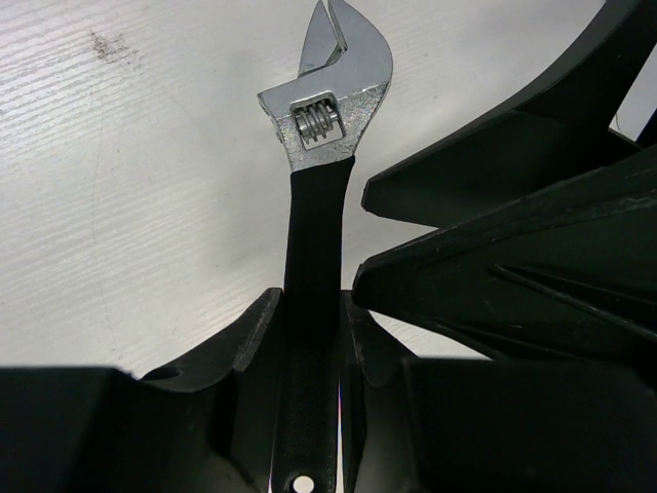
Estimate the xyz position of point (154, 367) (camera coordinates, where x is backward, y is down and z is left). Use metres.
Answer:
(-0.238, 0.068, 0.101)

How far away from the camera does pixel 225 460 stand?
2.63 inches

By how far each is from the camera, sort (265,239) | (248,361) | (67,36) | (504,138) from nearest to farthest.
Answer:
1. (248,361)
2. (504,138)
3. (67,36)
4. (265,239)

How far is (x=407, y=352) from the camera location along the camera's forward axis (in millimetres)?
88

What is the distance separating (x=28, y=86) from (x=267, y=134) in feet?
0.371

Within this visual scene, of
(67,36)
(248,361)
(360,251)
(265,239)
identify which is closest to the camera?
(248,361)

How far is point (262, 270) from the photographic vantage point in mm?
244

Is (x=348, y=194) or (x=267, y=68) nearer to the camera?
(x=267, y=68)

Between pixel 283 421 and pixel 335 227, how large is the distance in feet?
0.218

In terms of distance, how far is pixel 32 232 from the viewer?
0.653 ft

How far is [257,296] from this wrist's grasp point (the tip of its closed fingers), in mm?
105

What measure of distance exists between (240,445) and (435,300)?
5.7 cm

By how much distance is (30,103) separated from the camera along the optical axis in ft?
0.607

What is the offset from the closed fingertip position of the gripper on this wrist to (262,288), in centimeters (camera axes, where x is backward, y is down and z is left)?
(-9.8, 0.5, 3.3)

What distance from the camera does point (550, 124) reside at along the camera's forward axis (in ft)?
0.444

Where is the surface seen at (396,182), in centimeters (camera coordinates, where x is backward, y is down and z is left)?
(-15.3, -2.7, -2.8)

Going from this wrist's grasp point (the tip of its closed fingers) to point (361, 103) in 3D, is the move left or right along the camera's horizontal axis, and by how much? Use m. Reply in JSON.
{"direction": "right", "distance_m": 0.019}

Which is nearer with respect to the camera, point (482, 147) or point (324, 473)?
point (324, 473)

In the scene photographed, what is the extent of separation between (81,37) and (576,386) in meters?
0.231

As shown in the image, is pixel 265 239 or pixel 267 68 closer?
pixel 267 68

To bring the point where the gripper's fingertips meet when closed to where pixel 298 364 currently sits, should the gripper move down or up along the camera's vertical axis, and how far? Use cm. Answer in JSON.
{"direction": "down", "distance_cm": 2.2}

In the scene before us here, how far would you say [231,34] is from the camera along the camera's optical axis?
0.204m

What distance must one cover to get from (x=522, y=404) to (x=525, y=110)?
0.130 metres

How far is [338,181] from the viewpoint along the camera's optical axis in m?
0.144

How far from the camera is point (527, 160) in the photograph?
14.3 centimetres

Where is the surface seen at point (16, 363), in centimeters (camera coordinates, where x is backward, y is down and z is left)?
(-21.2, 5.9, 16.5)
